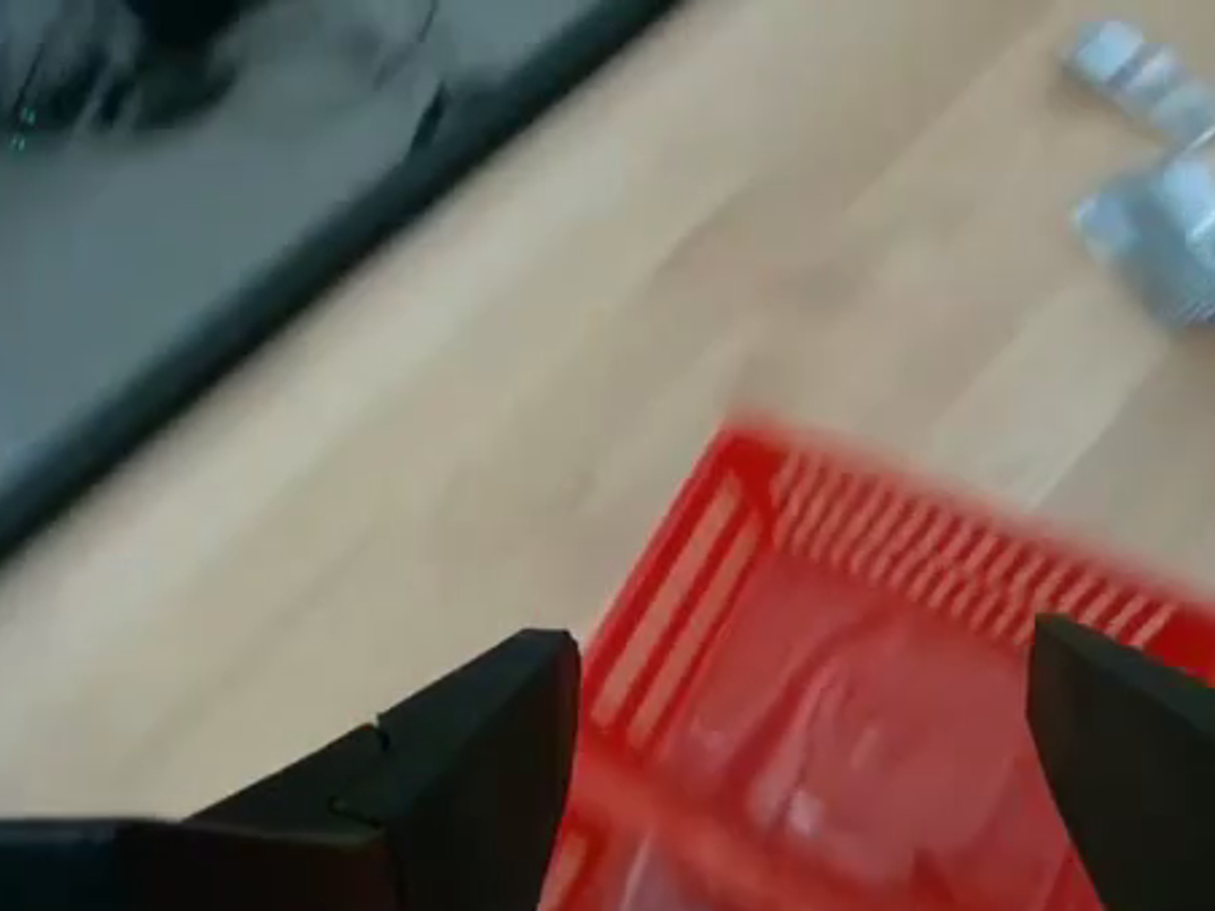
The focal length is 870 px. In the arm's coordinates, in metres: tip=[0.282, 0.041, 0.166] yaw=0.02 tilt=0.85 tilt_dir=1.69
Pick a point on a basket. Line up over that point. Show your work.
Basket: pixel (805, 753)
Going straight down, the gripper lands at: (817, 828)
Gap right in the picture ≈ -0.003 m
Gap up in the picture ≈ 0.023 m
Picture right, in the arm's axes = (cos(yaw), sin(yaw)) = (cos(0.02), sin(0.02)) = (1.000, 0.020)
Picture up, in the arm's axes = (-sin(yaw), cos(yaw)) = (-0.020, 1.000)
Move = gap right × picture right + gap up × picture up = -0.003 × (1.000, 0.020) + 0.023 × (-0.020, 1.000) = (-0.003, 0.023) m
Goal = tip + move = (0.282, 0.041) + (-0.003, 0.023) = (0.279, 0.064) m
Length of the move = √((-0.003)² + 0.023²) = 0.023 m
Lined up already (within 0.02 m)? 0.023 ≥ 0.02, so no
